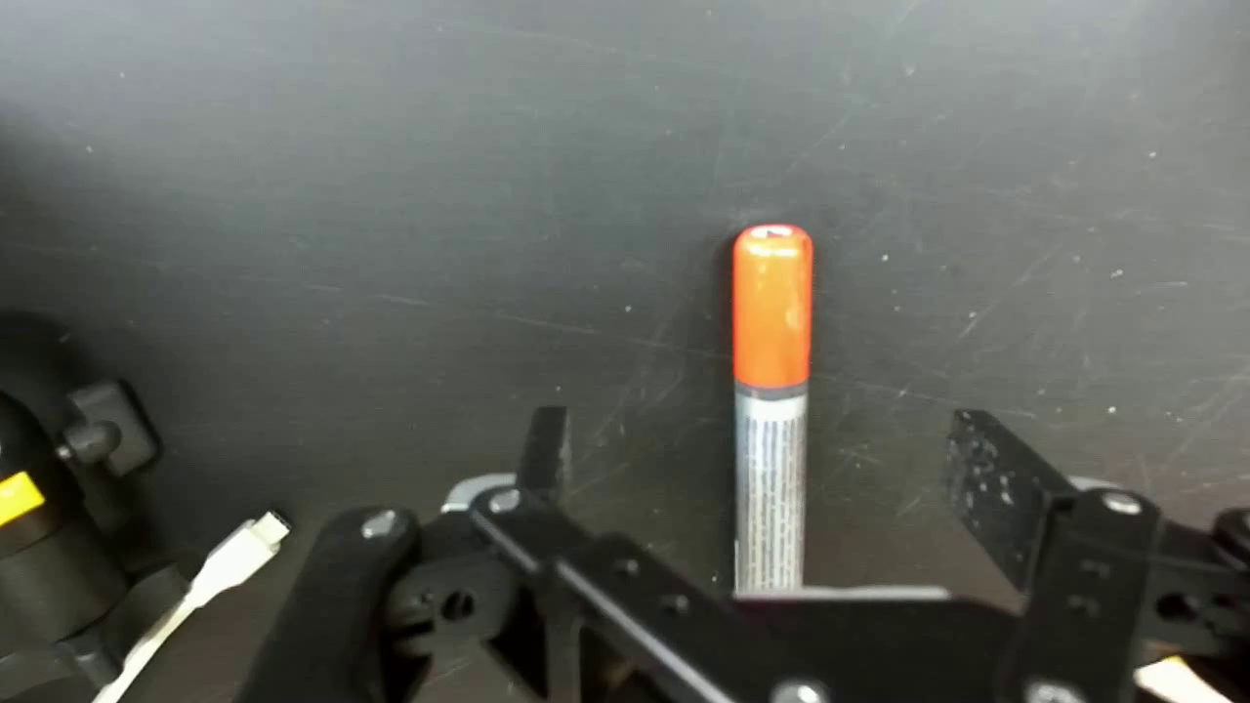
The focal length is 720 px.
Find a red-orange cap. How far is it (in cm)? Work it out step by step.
Position in the image: (774, 245)
Endpoints: (772, 225), (772, 388)
Size in the image = 388 - 225 = 163 px
Actual size ≈ 3.8 cm
Distance = focal length * actual size / size in the image = 720 * 3.8 / 163 = 16.8 cm
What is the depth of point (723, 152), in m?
0.17
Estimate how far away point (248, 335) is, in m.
0.18
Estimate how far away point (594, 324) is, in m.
0.18
